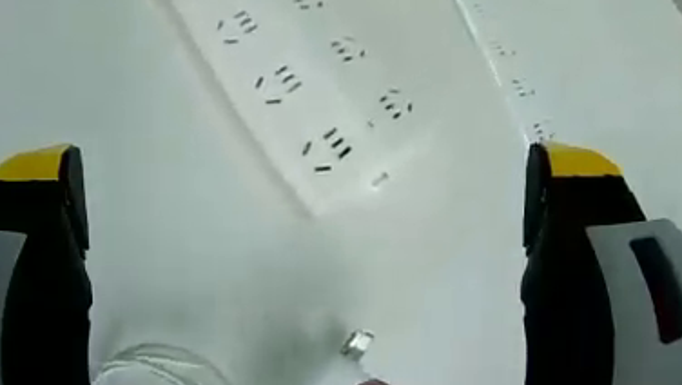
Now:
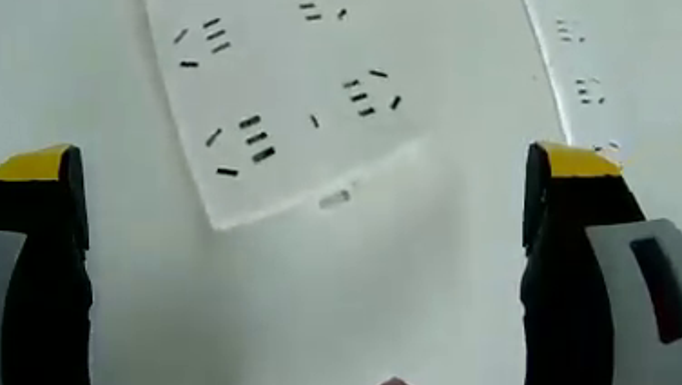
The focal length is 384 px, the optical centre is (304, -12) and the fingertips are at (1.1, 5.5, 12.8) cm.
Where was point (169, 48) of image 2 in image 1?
[248, 90]
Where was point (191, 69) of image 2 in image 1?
[276, 105]
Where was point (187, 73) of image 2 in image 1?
[273, 108]
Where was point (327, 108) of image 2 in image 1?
[375, 116]
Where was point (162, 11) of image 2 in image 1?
[236, 65]
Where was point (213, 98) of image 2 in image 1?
[298, 123]
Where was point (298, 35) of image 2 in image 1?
[340, 73]
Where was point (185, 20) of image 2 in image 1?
[257, 69]
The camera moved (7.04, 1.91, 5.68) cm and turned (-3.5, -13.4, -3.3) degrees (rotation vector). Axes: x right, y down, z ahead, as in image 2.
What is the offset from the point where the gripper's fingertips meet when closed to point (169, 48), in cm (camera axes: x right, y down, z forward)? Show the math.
Same point in image 1: (248, 90)
Lens distortion: small
Corrected for the turn = (248, 90) rotated by (3.5, 13.4, 3.3) degrees = (333, 64)
Parallax in x = 333 − 169 = 164 px
Pixels from centre = 333 − 304 = 29 px
Depth = (focal length × move right − pixels from centre × move ahead) ÷ parallax = (384 × 7.04 − 29 × 5.68) ÷ 164 = (2703.36 − 164.72) ÷ 164 = 2538.64 ÷ 164 = 15.5 cm
Right of the camera ≈ -5.7 cm
Down from the camera ≈ 2.6 cm
From the fingertips = (right, down, depth) − fingertips = (-5.7, 2.6, 15.5) − (1.1, 5.5, 12.8) = (-6.8, -2.9, 2.7) cm
Between the fingers? no
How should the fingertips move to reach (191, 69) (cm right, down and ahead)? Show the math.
Same point in image 1: (276, 105)
Lens distortion: small
Corrected for the turn = (276, 105) rotated by (3.5, 13.4, 3.3) degrees = (360, 81)
Parallax in x = 360 − 191 = 169 px
Pixels from centre = 360 − 304 = 56 px
Depth = (focal length × move right − pixels from centre × move ahead) ÷ parallax = (384 × 7.04 − 56 × 5.68) ÷ 169 = (2703.36 − 318.08) ÷ 169 = 2385.28 ÷ 169 = 14.1 cm
Right of the camera ≈ -4.4 cm
Down from the camera ≈ 3.2 cm
From the fingertips = (right, down, depth) − fingertips = (-4.4, 3.2, 14.1) − (1.1, 5.5, 12.8) = (-5.5, -2.3, 1.3) cm
Between the fingers? no
